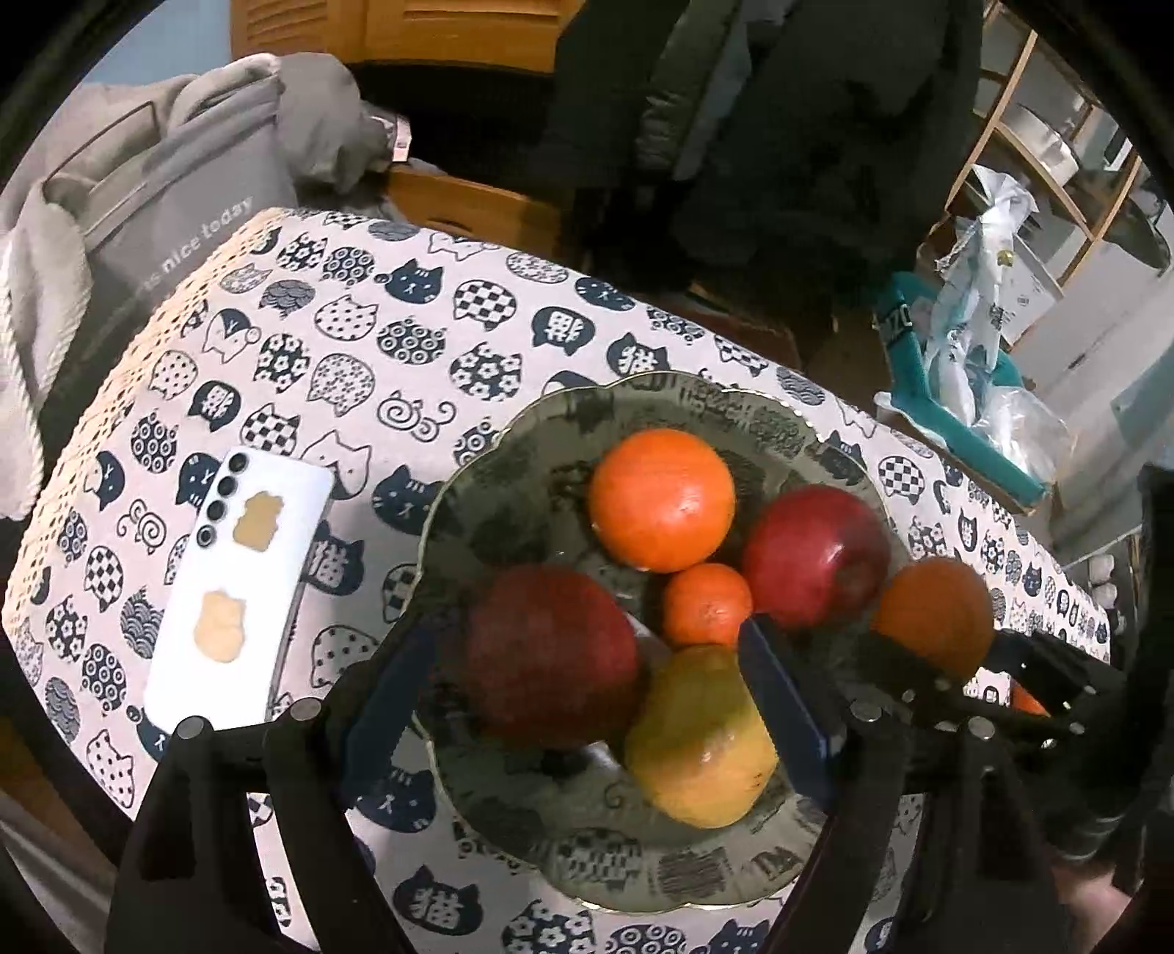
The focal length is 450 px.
Prompt: Please check if the large orange located at [662, 488]'s width goes beyond 0.1m. (yes/no)
Response: No.

Prompt: Tell me the distance from the camera to the white phone.
Response: That's 0.151m.

